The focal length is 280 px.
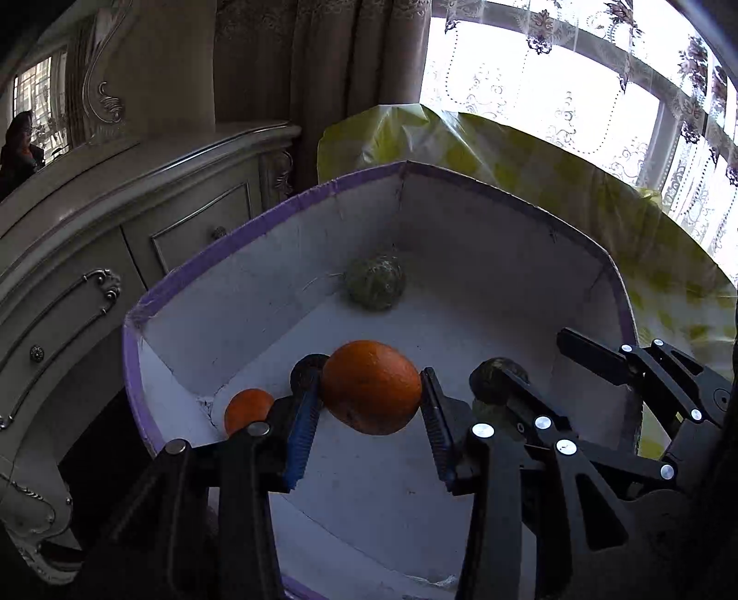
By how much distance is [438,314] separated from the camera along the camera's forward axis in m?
0.289

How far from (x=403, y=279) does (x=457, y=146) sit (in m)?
0.241

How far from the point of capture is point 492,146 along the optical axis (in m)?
0.465

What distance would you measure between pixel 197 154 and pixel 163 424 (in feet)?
1.210

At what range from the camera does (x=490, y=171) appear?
40.8cm

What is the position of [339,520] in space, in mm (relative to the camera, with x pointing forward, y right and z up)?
(152, -21, -145)

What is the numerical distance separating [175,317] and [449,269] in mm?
288

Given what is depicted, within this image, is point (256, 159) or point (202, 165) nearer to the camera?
point (202, 165)

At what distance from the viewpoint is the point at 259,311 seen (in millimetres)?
216

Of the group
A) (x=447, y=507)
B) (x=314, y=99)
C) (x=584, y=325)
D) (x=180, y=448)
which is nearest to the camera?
(x=180, y=448)

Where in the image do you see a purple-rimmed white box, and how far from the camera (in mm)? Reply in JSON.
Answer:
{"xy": [258, 221], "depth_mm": 178}

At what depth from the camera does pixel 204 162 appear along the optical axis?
1.018 feet

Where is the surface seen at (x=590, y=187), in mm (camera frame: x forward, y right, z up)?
(415, 449, 243)

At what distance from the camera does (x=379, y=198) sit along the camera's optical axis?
28.4 centimetres

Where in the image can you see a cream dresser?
[115, 221]

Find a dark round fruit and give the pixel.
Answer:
(308, 367)

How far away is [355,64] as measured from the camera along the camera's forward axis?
37.6cm

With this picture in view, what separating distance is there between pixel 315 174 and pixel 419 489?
55.0 cm

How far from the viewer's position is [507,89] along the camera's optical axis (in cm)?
43.4

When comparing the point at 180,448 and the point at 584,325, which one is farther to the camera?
the point at 584,325
